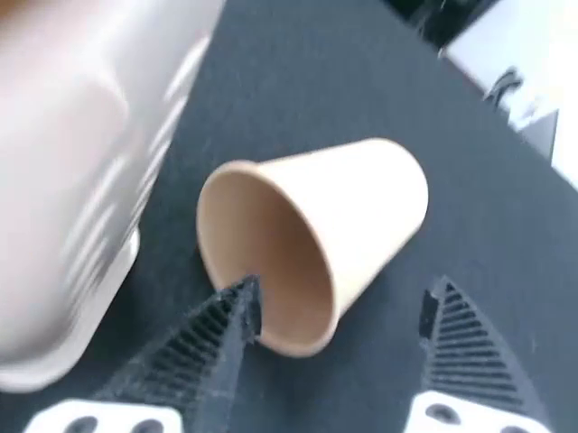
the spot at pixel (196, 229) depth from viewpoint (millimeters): 185
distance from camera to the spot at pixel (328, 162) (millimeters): 152
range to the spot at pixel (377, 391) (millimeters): 199
